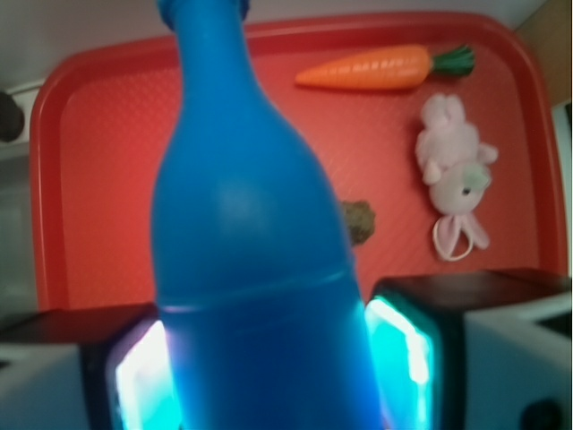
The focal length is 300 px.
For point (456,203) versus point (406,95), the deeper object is point (406,95).
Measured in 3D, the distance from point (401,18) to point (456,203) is 6 inches.
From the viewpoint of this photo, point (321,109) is 9 inches away.
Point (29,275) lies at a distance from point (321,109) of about 11 inches.
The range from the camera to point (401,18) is 8 inches.
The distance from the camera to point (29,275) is 9 inches.
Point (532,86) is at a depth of 8 inches.
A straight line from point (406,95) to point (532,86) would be 4 inches long.
